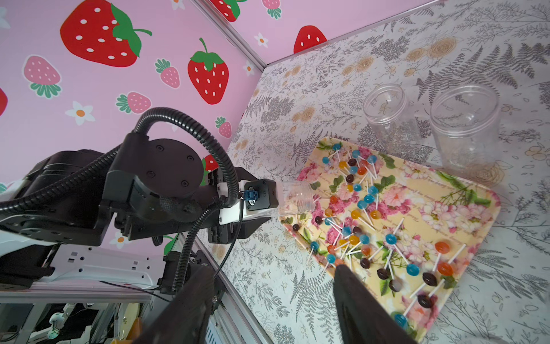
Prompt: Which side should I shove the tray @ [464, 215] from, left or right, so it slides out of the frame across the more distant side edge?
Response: Right

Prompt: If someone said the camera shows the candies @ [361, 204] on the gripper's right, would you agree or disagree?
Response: Agree

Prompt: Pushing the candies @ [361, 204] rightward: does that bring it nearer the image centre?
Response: No

